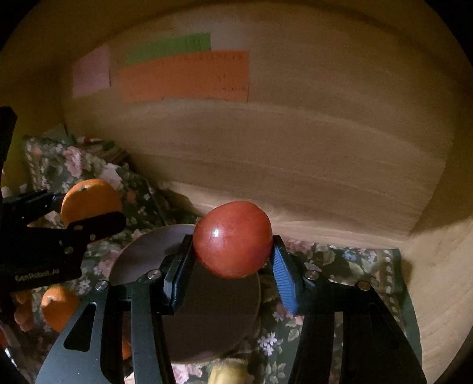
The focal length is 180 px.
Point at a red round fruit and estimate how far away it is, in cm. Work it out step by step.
Position in the image: (232, 239)
Edge pixels: (196, 255), (270, 226)
Apparent span = sqrt((270 - 196)**2 + (255 - 226)**2) = 79 px
Physical span ~ 4.5 cm
Distance = focal length * physical span / apparent span = 180 * 4.5 / 79 = 10.3 cm
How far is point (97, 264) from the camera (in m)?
0.211
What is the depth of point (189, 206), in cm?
31.1
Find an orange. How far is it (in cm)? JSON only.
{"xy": [92, 198], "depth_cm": 12.0}
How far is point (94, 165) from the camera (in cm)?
21.1
